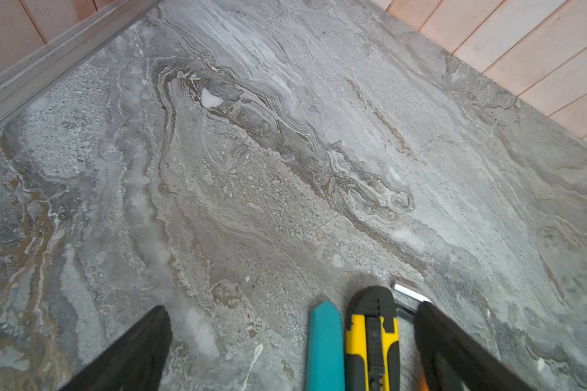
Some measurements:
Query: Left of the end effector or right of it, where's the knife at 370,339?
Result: Right, that's it.
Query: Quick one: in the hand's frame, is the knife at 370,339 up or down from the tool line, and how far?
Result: Move the gripper 3.7 inches down.
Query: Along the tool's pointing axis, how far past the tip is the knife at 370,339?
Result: Looks like 2.0 inches.
